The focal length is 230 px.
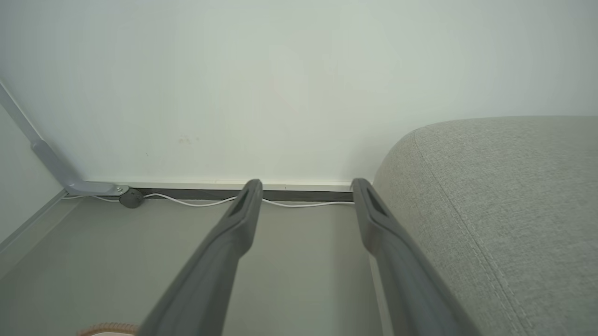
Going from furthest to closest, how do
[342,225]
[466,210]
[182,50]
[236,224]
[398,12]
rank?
[342,225] → [182,50] → [398,12] → [466,210] → [236,224]

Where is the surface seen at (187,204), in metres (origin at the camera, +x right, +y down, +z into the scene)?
(-0.326, 0.114, 0.666)

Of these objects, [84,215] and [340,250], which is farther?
[84,215]

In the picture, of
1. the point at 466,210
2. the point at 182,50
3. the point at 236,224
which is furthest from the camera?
the point at 182,50

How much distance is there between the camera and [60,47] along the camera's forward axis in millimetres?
457

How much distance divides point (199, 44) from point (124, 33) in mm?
152

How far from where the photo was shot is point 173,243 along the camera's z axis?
563 mm

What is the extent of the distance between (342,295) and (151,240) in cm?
48.0

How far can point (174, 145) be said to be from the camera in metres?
0.594

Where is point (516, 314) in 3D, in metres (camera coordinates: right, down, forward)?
(0.139, 0.096, 0.140)

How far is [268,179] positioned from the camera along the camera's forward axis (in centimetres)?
63.4

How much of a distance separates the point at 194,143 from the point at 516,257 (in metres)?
0.613

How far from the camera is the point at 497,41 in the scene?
1.195 feet

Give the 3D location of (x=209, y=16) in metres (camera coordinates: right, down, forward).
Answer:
(-0.160, -0.264, 0.401)

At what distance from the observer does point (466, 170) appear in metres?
0.238

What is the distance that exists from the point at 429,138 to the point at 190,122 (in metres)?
0.500

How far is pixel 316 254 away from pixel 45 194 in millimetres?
776

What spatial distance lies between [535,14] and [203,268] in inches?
21.45

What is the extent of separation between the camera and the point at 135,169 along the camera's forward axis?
0.651 m

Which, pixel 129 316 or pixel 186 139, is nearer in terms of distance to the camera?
pixel 129 316

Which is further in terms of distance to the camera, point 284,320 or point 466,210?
point 284,320

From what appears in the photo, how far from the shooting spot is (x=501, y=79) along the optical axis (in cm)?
39.7

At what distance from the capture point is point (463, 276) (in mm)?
177
